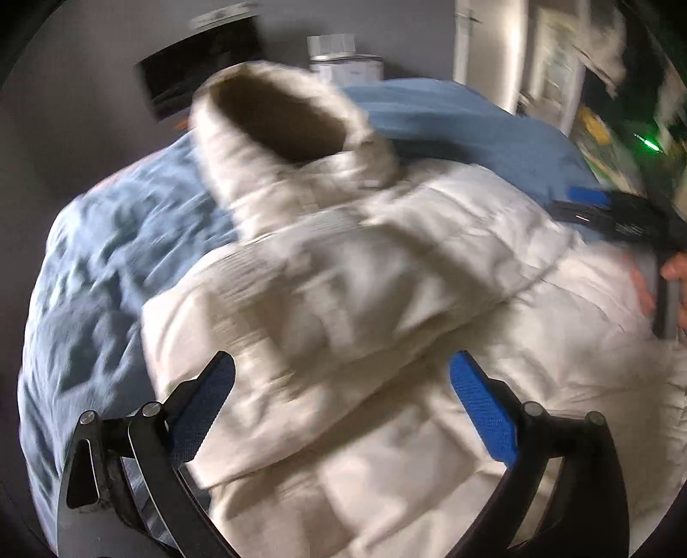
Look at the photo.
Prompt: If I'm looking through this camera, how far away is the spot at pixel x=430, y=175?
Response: approximately 39 cm

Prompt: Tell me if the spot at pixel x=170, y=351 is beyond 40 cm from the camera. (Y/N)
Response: N

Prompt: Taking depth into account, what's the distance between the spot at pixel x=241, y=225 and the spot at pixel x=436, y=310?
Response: approximately 28 cm

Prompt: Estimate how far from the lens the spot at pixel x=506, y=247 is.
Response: approximately 29 cm

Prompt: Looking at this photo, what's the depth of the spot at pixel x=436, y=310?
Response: approximately 22 cm

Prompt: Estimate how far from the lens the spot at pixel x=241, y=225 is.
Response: approximately 35 cm

